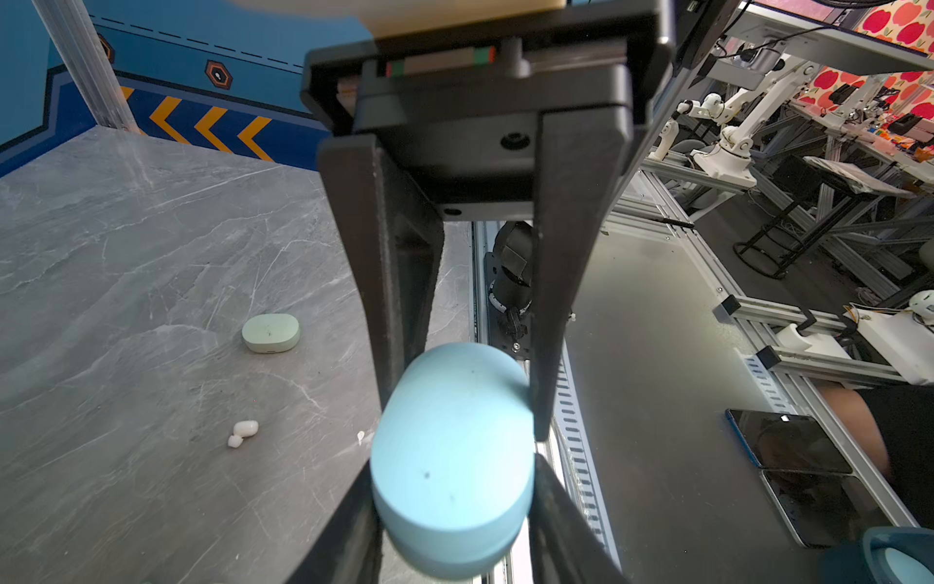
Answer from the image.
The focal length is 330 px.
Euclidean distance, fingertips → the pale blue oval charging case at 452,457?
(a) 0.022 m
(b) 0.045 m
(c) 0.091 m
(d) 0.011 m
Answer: (a)
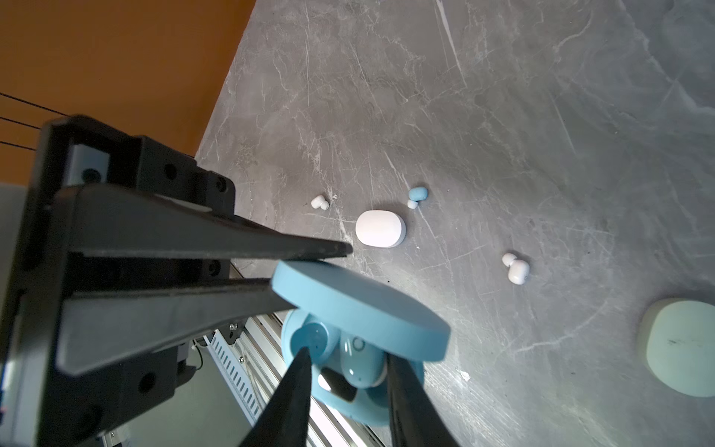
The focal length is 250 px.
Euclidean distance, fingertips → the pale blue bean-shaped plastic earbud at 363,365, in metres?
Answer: 0.013 m
